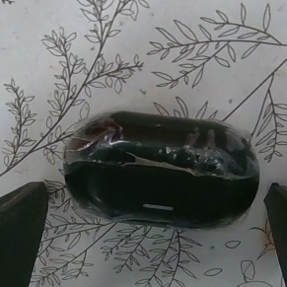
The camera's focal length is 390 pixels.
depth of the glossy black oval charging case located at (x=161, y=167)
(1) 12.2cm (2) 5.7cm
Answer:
(1)
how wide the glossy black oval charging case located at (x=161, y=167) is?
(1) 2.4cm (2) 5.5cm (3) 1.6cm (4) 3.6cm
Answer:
(4)
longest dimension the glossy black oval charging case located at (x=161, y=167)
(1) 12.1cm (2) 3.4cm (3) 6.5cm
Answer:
(3)
